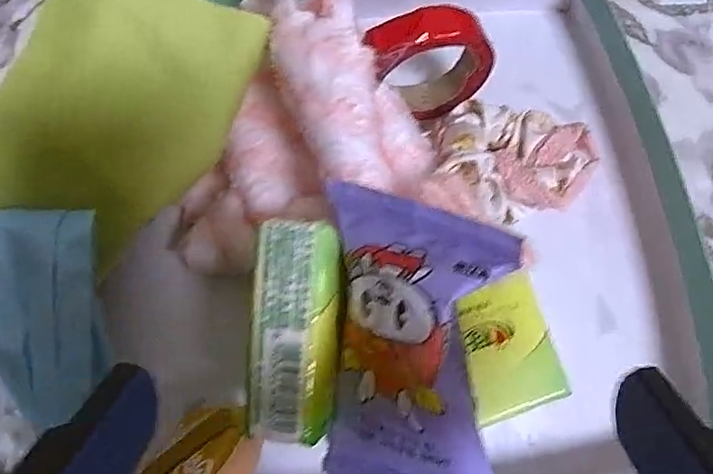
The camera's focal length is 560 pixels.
Query: With the blue face mask as the reference, is the teal-rimmed white tray near <687, 221> to its left or right in the image?
Result: right
Query: If the robot picked up the green cloth near <117, 113>, would it need to carry it left or right to reach the teal-rimmed white tray near <687, 221>?
Result: right
Query: Is the 4.8 centimeters opening of the gripper wide enough for the green tissue pack?
Result: yes
